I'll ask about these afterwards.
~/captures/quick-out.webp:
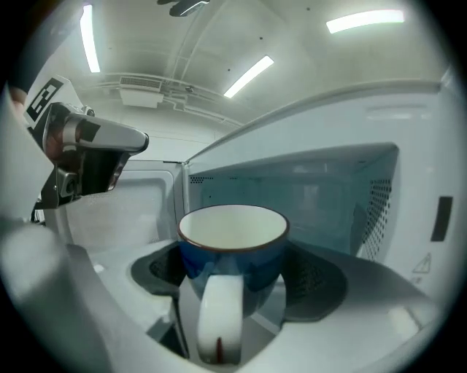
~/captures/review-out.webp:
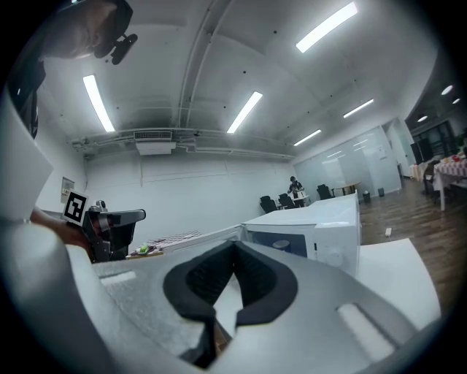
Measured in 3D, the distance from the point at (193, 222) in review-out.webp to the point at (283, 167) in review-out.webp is 5.27 m.
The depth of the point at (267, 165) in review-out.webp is 5.24 m.
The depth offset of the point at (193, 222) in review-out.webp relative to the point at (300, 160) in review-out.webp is -2.52 m.
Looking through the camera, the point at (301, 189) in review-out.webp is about 3.89 m away.
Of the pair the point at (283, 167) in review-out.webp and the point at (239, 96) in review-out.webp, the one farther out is the point at (283, 167) in review-out.webp.
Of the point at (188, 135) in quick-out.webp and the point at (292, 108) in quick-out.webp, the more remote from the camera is the point at (188, 135) in quick-out.webp.
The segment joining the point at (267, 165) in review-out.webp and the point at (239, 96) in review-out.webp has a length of 3.40 m.
